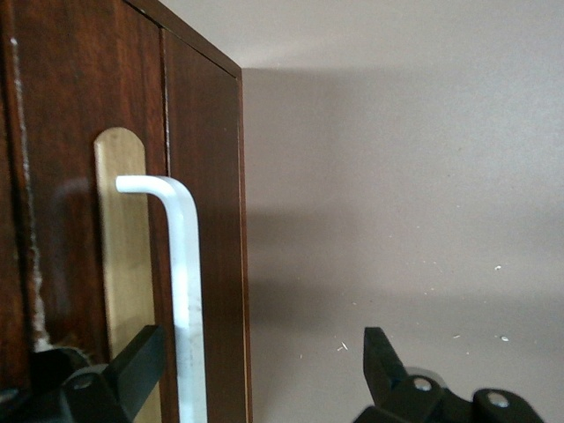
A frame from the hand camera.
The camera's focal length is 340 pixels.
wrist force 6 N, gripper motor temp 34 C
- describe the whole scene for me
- A dark reddish-brown wooden cabinet stands on the left, with a white bent handle and a pale wood piece on its front. A plain greyish wall with a few small light marks fills the right side. Black gripper fingers show along the bottom edge.
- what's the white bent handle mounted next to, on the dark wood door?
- A light wooden strip with a rounded top
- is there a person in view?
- No, nobody in view
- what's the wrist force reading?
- 6 N
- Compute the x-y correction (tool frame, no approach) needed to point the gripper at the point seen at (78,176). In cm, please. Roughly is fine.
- Adjust 7 cm left and 8 cm up.
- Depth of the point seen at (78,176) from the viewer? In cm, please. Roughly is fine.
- It's 13 cm away.
